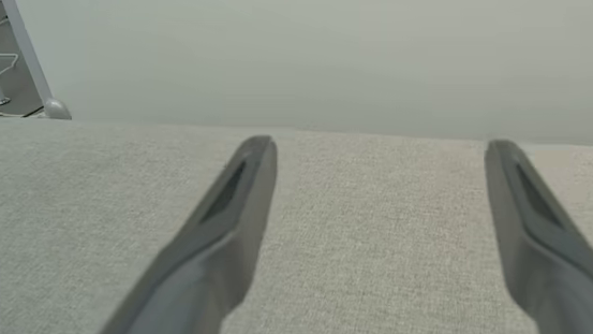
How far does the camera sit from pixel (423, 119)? Approx. 56.7 centimetres
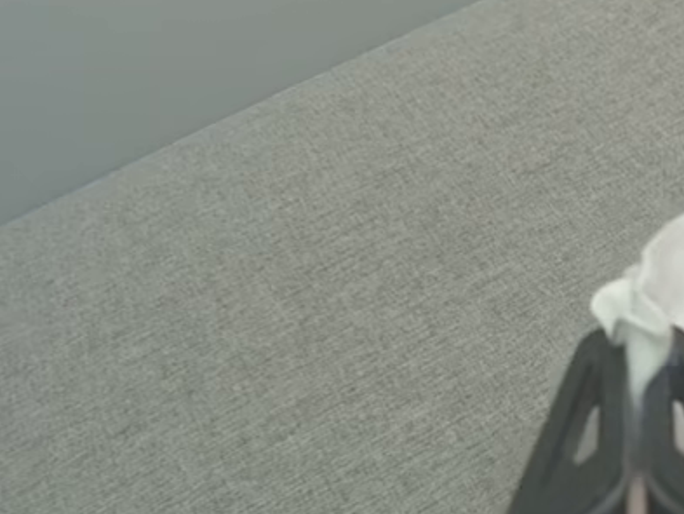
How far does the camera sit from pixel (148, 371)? Approx. 25.4 centimetres
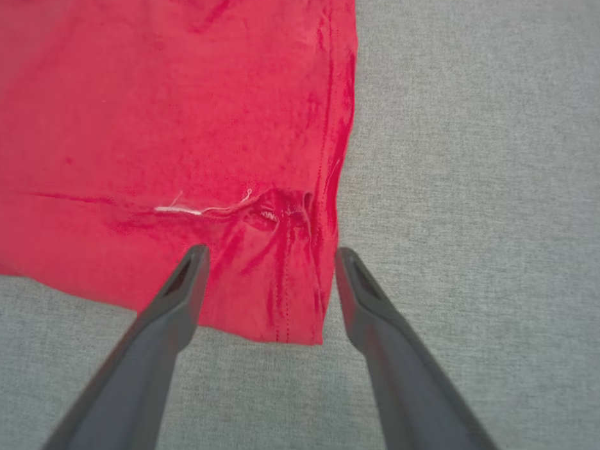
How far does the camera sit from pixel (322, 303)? Approx. 15.3 centimetres
